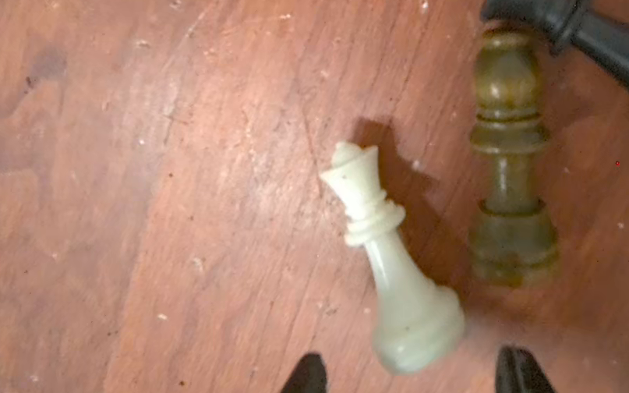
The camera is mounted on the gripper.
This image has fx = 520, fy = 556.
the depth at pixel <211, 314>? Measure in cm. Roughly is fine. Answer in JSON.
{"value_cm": 14}

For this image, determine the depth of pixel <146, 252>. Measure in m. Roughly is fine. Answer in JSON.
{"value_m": 0.14}

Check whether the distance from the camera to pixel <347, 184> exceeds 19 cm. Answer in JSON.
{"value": false}

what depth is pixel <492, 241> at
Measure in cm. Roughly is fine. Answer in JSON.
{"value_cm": 9}

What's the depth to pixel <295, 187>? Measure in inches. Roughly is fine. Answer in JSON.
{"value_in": 5}

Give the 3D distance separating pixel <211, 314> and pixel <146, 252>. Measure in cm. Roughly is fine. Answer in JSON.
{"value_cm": 2}

